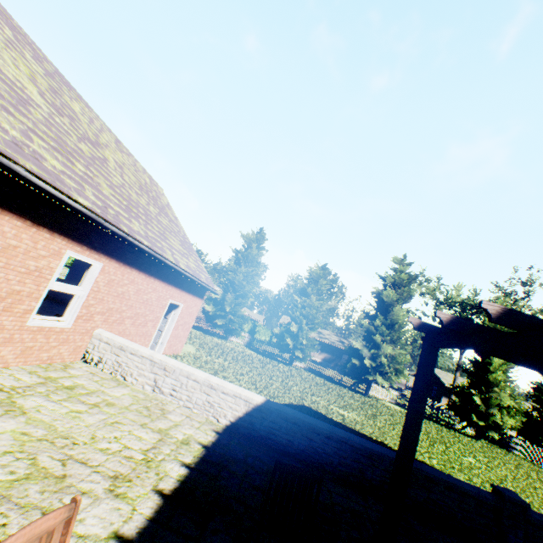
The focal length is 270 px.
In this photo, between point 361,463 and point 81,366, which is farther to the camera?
point 81,366

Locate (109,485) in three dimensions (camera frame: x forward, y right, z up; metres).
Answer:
(3.19, -1.90, -2.52)

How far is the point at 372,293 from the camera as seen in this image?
1050 inches

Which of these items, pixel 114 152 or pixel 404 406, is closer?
pixel 114 152

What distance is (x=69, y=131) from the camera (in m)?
6.71

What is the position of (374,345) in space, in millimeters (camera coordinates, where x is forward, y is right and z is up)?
(25344, 9623, -6930)

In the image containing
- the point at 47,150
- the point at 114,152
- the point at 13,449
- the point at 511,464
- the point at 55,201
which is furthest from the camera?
the point at 511,464

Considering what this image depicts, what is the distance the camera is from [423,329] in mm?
3859

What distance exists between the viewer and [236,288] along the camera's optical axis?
27562 mm

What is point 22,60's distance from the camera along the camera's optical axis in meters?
6.39

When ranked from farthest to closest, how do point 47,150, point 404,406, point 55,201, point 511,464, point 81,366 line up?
point 404,406
point 511,464
point 81,366
point 47,150
point 55,201

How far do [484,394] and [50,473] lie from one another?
30.1 m

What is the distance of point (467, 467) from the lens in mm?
11211

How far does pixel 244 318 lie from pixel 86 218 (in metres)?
22.6

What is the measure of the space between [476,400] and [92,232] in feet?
94.7

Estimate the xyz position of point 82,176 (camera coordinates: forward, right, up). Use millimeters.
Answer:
(5922, -4118, 2082)

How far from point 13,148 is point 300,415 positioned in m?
7.11

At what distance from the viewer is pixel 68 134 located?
651cm

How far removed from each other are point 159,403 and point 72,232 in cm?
405

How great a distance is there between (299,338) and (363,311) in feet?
22.5

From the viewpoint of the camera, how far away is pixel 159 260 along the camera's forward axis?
7977 millimetres

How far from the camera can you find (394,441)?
10.9 meters

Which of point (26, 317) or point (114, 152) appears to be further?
point (114, 152)
